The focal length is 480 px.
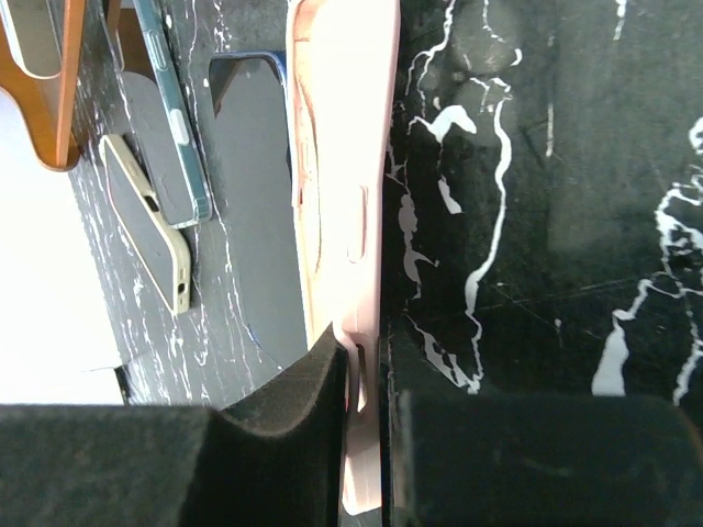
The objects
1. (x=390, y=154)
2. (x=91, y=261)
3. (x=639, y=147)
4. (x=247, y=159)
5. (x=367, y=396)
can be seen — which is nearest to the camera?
(x=639, y=147)

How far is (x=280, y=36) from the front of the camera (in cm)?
18.0

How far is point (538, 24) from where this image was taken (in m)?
0.10

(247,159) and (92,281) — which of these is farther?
(92,281)

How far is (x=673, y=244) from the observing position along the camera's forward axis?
89 mm

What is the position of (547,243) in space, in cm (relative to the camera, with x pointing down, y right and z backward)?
(-0.5, 4.8, -11.2)

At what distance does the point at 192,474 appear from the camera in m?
0.04

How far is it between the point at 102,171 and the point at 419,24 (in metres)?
0.47

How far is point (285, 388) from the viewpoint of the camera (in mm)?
87

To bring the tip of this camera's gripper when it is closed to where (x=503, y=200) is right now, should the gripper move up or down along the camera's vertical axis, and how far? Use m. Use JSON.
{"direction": "up", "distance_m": 0.035}

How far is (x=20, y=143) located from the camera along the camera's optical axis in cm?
67.3

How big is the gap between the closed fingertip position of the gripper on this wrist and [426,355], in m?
0.03

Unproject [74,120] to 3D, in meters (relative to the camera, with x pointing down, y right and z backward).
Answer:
(-0.156, -0.301, -0.545)

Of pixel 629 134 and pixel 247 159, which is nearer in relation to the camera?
pixel 629 134

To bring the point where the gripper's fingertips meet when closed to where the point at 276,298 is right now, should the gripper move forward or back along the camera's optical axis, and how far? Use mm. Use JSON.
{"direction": "forward", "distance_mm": 94}

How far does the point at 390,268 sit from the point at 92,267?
2.335 ft

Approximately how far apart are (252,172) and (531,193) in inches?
5.84

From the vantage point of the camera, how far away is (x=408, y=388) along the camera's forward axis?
84 millimetres

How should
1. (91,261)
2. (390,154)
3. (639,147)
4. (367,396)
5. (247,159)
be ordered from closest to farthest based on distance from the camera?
(639,147) < (367,396) < (390,154) < (247,159) < (91,261)

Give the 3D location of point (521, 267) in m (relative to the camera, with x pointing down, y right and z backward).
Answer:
(0.001, 0.044, -0.120)

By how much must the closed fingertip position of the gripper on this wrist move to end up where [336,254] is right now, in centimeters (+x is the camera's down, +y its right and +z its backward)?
(-2.2, -1.0, -1.4)

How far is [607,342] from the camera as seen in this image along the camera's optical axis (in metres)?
0.11

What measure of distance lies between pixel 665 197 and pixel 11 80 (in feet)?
2.15

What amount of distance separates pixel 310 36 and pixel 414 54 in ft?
0.13

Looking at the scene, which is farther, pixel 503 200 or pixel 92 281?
pixel 92 281

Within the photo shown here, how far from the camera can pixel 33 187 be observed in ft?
2.27

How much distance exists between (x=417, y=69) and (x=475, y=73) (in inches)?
0.79
